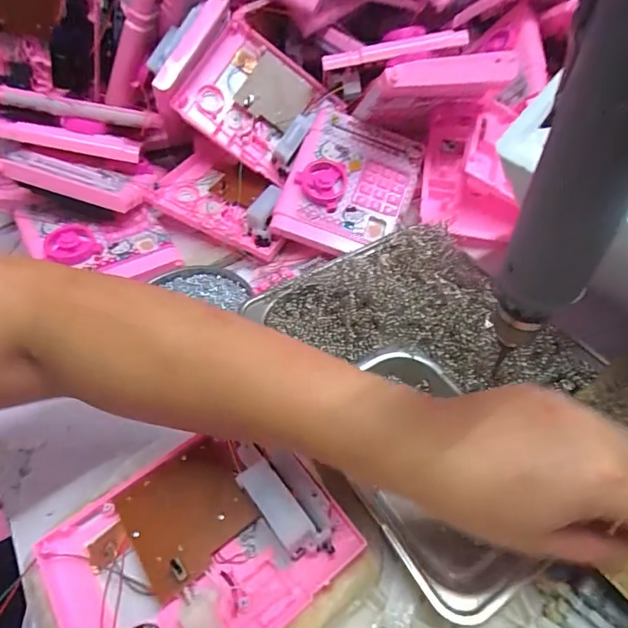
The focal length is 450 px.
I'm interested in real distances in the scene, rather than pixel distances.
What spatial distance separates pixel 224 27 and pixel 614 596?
60.7 cm

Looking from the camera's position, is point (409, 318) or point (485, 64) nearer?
point (409, 318)

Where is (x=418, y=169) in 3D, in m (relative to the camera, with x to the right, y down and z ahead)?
(0.115, -0.160, 0.496)

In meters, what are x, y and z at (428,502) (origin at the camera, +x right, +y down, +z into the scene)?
(0.055, 0.090, 0.214)

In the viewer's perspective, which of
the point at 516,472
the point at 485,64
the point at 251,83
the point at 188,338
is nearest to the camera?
the point at 516,472

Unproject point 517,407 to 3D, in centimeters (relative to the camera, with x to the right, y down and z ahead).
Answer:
(10.0, 4.6, 21.9)

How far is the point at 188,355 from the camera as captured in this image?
9.31 inches

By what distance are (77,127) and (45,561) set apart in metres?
0.425

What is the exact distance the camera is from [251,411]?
9.07 inches

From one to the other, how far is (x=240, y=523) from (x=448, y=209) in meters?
0.376

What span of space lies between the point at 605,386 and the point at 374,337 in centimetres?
16.5

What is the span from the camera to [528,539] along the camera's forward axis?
0.203 metres

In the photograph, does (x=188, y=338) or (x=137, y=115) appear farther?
(x=137, y=115)

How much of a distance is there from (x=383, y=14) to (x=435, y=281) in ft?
1.544

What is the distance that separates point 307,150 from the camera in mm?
486

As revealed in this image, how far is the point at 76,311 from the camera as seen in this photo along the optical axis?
0.235 meters

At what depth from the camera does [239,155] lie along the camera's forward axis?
516 mm

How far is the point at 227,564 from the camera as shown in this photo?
0.904ft

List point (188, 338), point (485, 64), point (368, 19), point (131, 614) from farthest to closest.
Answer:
point (368, 19), point (485, 64), point (131, 614), point (188, 338)

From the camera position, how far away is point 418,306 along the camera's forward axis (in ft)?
1.172

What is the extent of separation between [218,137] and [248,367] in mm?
372

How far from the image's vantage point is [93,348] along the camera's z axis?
23.7 cm
